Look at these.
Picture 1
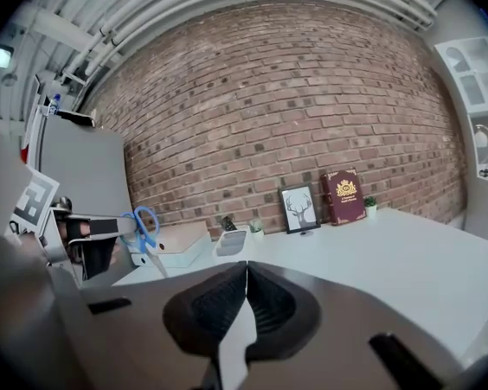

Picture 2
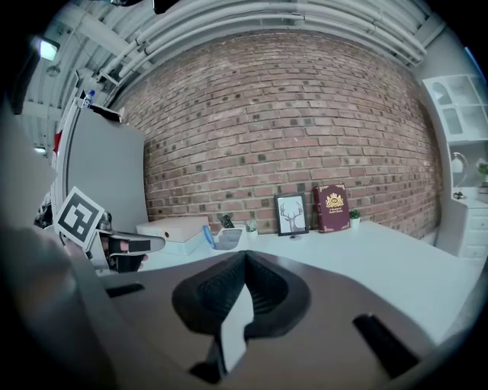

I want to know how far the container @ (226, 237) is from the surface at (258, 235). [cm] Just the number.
23
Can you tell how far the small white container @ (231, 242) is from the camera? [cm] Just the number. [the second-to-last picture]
41
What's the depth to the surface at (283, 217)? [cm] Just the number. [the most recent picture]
55
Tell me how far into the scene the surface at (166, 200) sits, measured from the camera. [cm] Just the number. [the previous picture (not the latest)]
69
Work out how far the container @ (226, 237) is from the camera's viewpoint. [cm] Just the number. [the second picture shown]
42
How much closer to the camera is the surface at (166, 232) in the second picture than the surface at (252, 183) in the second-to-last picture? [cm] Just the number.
18
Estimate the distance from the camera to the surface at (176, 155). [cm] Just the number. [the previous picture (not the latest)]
65
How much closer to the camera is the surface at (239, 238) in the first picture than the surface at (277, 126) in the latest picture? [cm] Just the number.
13
